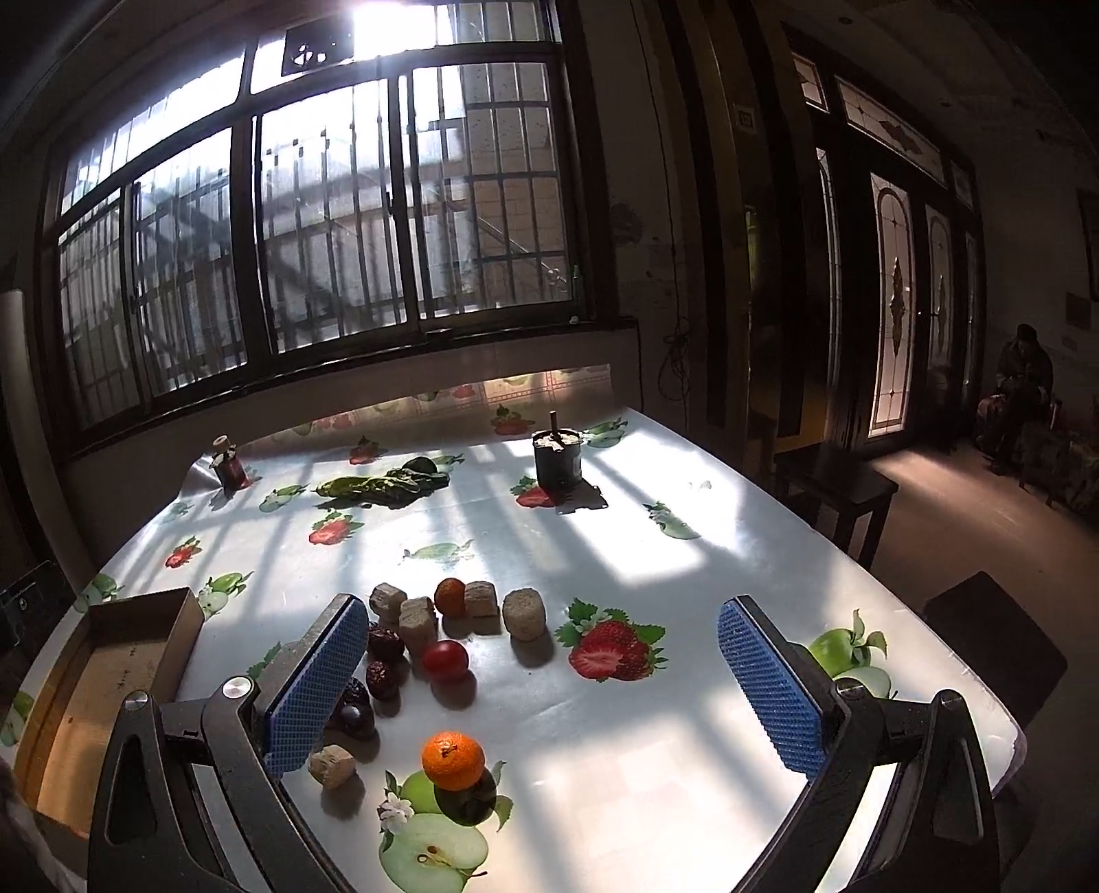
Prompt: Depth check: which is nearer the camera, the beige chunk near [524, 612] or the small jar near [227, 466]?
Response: The beige chunk is closer to the camera.

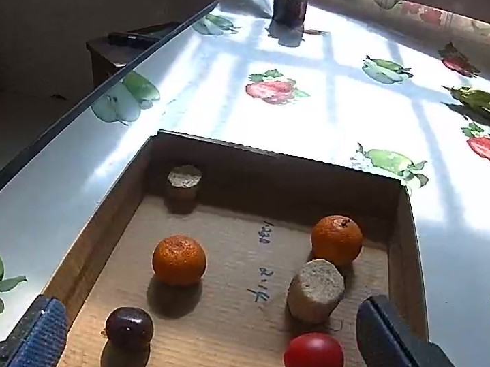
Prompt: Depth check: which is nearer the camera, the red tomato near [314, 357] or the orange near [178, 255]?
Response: The red tomato is closer to the camera.

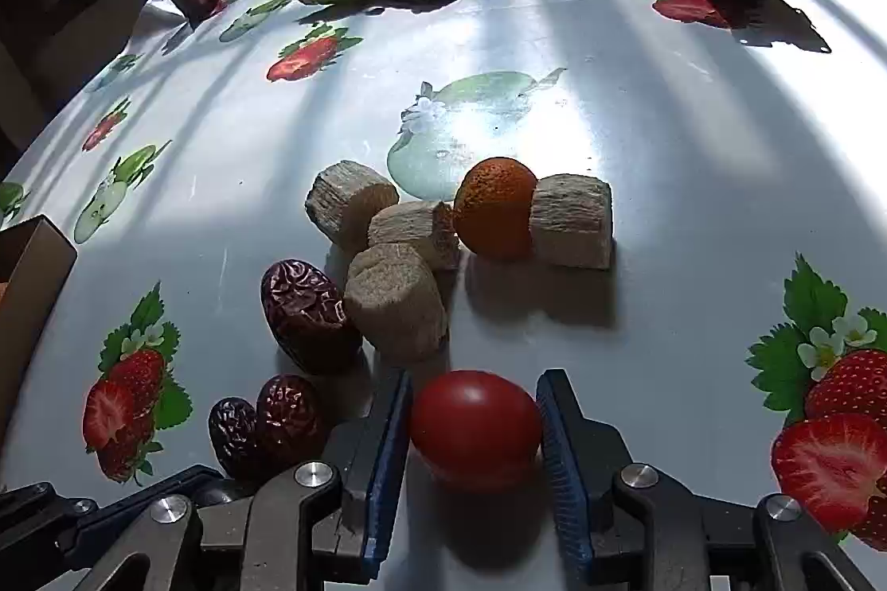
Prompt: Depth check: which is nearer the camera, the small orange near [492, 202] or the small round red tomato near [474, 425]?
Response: The small round red tomato is closer to the camera.

